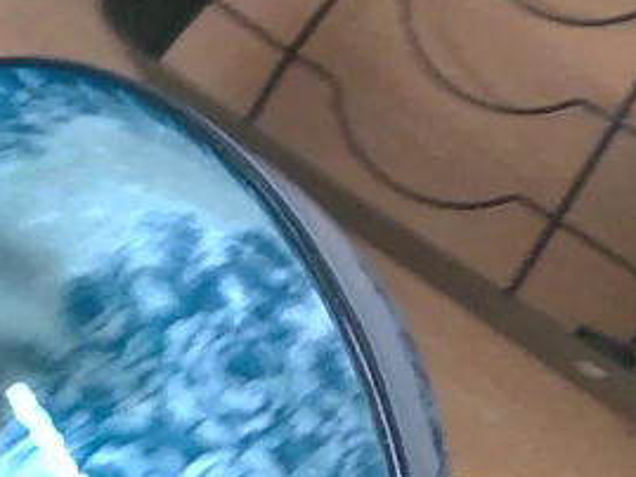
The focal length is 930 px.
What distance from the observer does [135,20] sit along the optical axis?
0.852 ft

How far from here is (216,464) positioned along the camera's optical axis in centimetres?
15.4

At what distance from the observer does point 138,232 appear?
0.149 m

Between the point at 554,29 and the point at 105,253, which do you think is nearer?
the point at 105,253

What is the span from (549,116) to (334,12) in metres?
0.078

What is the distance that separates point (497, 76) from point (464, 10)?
0.026 m

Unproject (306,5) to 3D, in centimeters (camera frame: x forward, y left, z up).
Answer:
(30.6, 0.3, 7.6)

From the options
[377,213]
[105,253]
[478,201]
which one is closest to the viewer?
[105,253]

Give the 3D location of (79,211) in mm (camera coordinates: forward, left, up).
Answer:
(148, 37, 4)

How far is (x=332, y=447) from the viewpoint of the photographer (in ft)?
0.452

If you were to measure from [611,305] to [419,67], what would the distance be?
0.316 feet

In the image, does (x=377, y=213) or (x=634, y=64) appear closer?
(x=377, y=213)

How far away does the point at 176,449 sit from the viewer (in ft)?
0.519

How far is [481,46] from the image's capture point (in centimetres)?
29.7

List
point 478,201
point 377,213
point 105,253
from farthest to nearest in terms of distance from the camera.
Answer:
point 478,201
point 377,213
point 105,253

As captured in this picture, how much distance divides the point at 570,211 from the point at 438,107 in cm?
5.3

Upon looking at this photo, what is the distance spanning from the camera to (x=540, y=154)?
286mm

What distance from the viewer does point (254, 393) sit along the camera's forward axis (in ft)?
0.492

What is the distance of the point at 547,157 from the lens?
28.5cm

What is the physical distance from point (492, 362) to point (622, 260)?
0.166ft

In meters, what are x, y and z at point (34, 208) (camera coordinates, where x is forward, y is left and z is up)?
(0.149, 0.044, 0.005)

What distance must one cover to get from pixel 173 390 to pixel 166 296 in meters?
0.017

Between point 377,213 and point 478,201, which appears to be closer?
point 377,213
